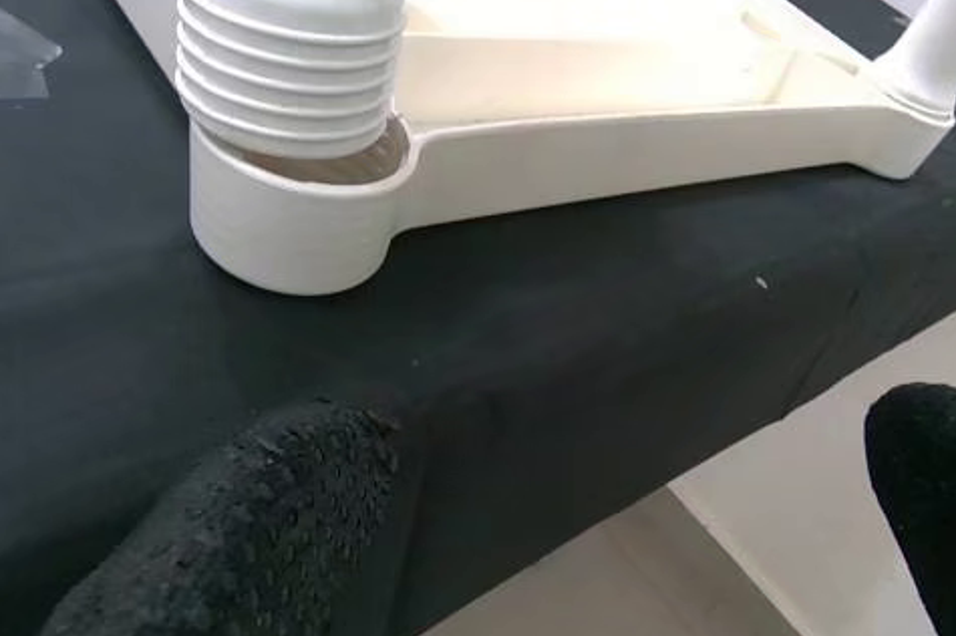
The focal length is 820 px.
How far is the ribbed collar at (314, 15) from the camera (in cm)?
17.9
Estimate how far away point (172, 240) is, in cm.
21.5
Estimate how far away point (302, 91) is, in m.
0.19
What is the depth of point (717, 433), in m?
0.36
